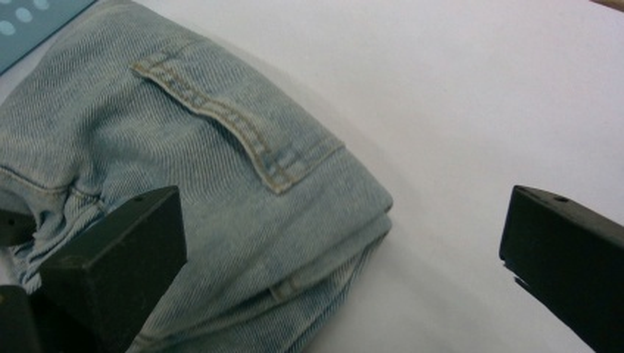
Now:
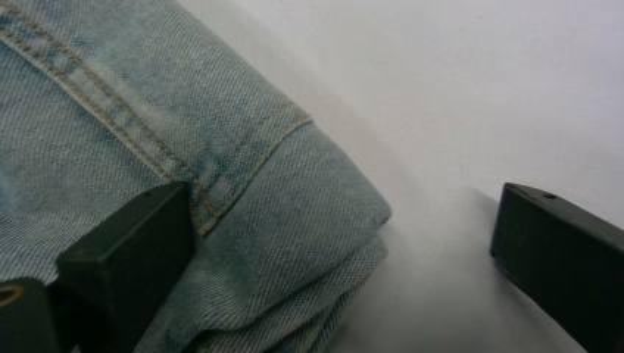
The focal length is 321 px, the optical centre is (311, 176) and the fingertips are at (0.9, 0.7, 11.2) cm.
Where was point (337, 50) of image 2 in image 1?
[358, 104]
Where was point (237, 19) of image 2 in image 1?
[289, 83]
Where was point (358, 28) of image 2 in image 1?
[371, 90]
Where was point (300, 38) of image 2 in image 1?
[333, 96]
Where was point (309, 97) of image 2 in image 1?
[342, 132]
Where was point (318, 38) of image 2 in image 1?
[345, 96]
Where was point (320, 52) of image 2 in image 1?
[346, 104]
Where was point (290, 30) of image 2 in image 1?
[326, 90]
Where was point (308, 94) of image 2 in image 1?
[340, 132]
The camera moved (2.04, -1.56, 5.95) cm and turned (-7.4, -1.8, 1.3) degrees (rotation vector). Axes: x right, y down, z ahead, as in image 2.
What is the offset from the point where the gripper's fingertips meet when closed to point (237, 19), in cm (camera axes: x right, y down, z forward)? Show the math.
In image 1: (289, 83)
Lens distortion: small
With the camera's turn undone = (289, 83) rotated by (7.4, 1.8, -1.3) degrees = (296, 37)
Disparity in x = 296 - 237 = 59 px
Pixels from centre = 296 - 311 = -15 px
Depth = (focal length * move right - pixels from centre * move ahead) / disparity = (321 * 2.04 - (-15) * 5.95) / 59 = (654.84 - (-89.25)) / 59 = 744.09 / 59 = 12.6 cm
Right of the camera = (x - centre x) * depth / focal length = (237 - 311) * 12.6 / 321 = -2.9 cm
Down from the camera = (y - centre y) * depth / focal length = (19 - 176) * 12.6 / 321 = -6.2 cm
Offset = (right, down, depth) - fingertips = (-2.9, -6.2, 12.6) - (0.9, 0.7, 11.2) = (-3.8, -6.9, 1.4) cm
Between the fingers? no
